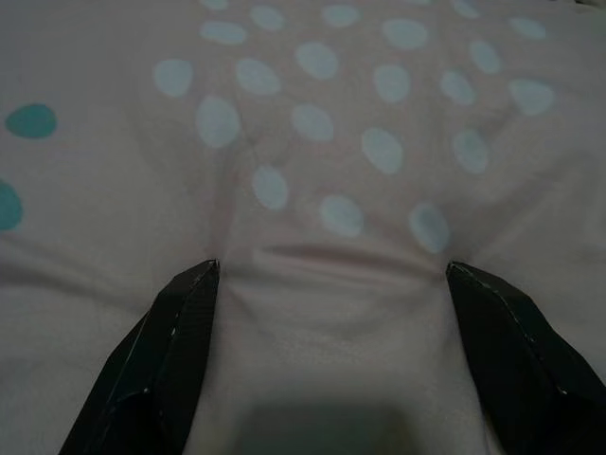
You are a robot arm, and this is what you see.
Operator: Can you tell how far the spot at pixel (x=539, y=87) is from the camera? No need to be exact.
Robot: approx. 12 cm
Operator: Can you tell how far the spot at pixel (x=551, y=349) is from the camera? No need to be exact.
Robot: approx. 7 cm
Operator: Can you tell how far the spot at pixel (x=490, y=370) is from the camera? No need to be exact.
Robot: approx. 9 cm
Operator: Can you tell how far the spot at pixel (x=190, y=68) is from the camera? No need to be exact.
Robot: approx. 12 cm
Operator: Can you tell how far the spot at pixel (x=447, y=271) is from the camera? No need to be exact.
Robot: approx. 11 cm
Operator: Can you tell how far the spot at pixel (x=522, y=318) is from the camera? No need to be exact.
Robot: approx. 8 cm
